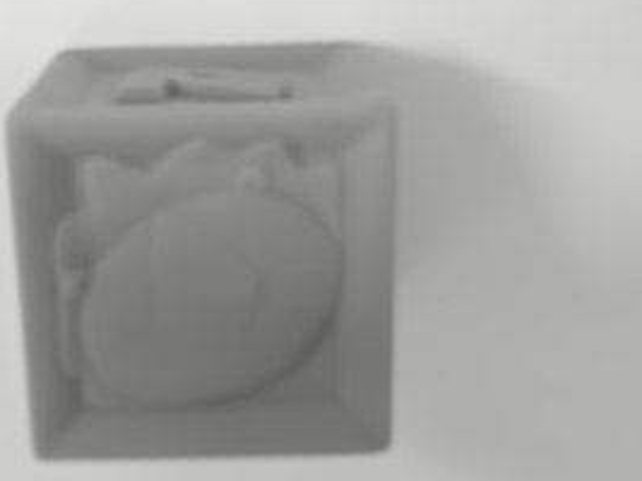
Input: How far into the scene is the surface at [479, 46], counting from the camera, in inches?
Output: around 8.6 inches
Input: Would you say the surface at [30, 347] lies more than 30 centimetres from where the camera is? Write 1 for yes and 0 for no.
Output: 0
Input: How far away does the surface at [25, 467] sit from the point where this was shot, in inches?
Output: around 9.4 inches
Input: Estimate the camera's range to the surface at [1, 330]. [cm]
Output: around 23.0 centimetres
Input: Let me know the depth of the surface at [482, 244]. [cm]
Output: around 23.0 centimetres
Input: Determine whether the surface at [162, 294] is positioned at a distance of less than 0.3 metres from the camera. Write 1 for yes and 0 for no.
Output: 1
